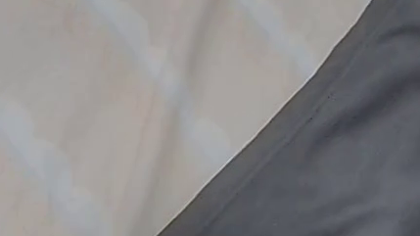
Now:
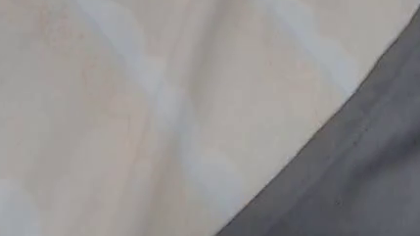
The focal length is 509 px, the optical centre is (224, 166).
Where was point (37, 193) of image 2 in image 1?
[68, 151]
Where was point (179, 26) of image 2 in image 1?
[176, 23]
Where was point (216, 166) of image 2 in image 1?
[207, 131]
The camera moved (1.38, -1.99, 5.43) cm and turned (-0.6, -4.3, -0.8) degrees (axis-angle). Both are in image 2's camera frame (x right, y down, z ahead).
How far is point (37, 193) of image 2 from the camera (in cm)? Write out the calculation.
In image 1: (68, 151)
Lens distortion: too large to triangulate
Depth by eye ≈ 18.0 cm
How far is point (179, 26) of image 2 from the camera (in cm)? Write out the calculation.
In image 1: (176, 23)
Lens distortion: small
With the camera's turn undone = (176, 23) rotated by (0.6, 4.3, 0.8) degrees = (216, 17)
Parallax in x = 216 − 179 = 37 px
Pixels from centre = 216 − 224 = -8 px
Depth = (focal length × move right − pixels from centre × move ahead) ÷ parallax = (509 × 1.38 − (-8) × 5.43) ÷ 37 = (702.42 − (-43.44)) ÷ 37 = 745.86 ÷ 37 = 20.2 cm
